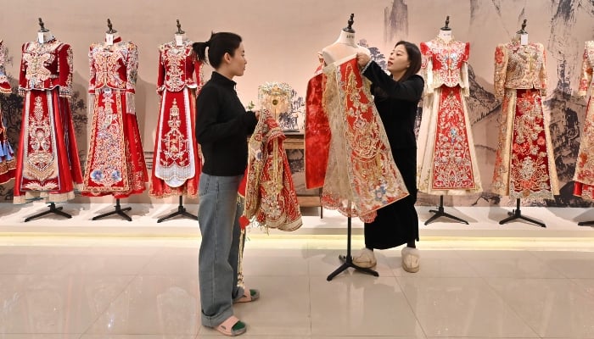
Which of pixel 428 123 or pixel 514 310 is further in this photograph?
pixel 428 123

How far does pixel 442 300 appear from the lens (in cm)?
260

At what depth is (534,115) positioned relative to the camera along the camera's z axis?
12.9 ft

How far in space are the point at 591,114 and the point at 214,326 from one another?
3.82 metres

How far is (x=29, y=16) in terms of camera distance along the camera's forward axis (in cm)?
452

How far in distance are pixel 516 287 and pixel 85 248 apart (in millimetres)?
3291

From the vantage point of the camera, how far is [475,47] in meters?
4.50

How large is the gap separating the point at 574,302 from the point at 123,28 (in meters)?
4.67

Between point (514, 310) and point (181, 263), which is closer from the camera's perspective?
point (514, 310)

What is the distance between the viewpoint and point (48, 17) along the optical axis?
14.8 ft

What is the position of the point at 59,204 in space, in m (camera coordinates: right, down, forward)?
(-2.58, 0.38, 4.60)

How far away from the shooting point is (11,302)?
2520mm

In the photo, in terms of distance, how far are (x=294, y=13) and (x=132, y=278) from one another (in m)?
3.10

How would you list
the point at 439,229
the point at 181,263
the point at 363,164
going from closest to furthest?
the point at 363,164, the point at 181,263, the point at 439,229

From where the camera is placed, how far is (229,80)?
2094mm

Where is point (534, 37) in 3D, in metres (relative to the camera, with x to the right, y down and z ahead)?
(2.51, -1.40, 4.48)

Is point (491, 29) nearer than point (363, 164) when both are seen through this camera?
No

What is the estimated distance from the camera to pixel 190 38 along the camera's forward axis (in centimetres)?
452

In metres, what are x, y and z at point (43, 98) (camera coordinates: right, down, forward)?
(-2.39, -0.67, 3.99)

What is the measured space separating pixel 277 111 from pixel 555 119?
3.01 metres

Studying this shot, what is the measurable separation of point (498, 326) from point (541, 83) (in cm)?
259

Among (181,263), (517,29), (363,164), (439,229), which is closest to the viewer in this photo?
(363,164)

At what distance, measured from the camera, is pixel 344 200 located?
267 centimetres
